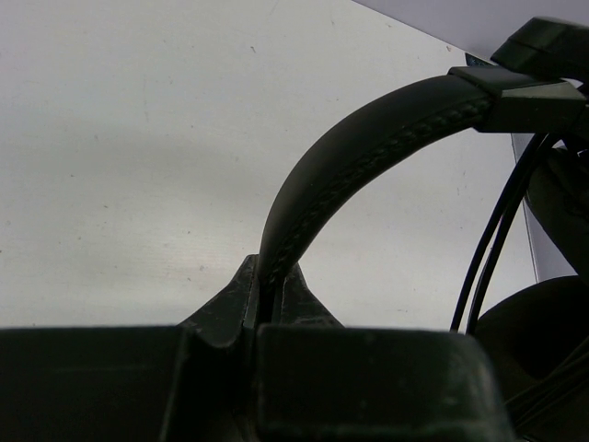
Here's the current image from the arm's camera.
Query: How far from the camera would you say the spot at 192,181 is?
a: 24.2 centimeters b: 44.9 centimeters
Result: b
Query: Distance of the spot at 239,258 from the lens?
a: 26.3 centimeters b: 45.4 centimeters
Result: b
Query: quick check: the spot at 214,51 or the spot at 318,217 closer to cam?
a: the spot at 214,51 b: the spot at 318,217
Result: b
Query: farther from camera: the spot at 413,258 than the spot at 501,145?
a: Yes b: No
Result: b
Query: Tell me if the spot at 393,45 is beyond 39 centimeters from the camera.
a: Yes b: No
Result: a
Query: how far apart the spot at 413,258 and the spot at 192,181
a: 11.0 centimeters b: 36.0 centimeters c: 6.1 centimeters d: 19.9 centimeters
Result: b
